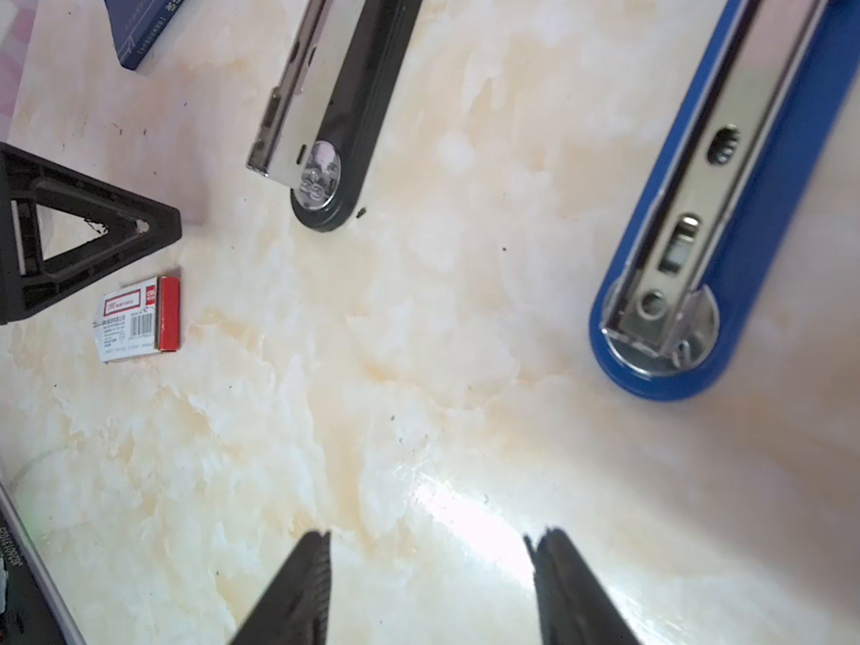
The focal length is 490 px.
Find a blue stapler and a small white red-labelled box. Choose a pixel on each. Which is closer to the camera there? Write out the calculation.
Blue stapler: at (802, 13), depth: about 10.7 cm
Small white red-labelled box: at (136, 319), depth: about 28.1 cm
Depths: 10.7 < 28.1
Answer: blue stapler
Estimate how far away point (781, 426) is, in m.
0.123
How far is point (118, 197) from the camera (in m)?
0.236
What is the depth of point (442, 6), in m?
0.195
